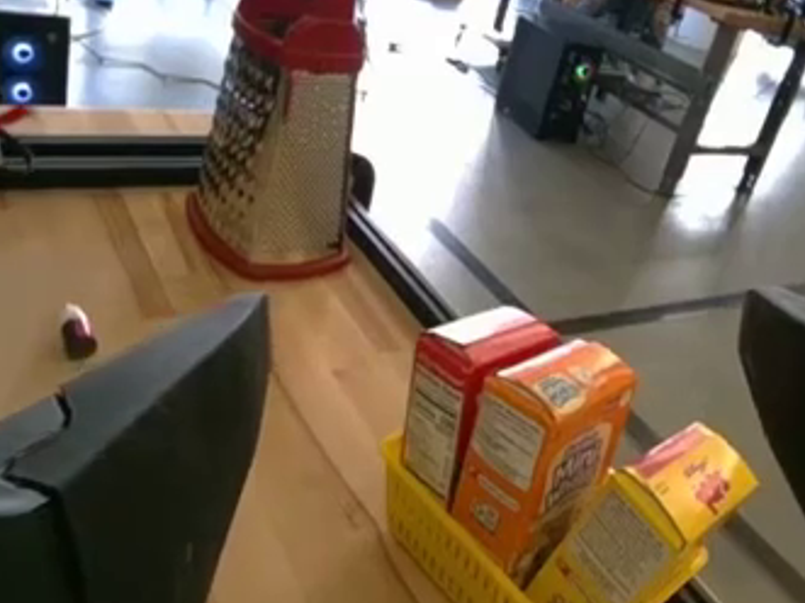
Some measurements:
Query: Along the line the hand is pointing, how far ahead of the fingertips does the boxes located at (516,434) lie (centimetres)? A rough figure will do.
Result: 21 cm
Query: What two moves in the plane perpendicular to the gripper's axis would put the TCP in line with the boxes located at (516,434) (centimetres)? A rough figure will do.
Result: 2 cm right and 18 cm down
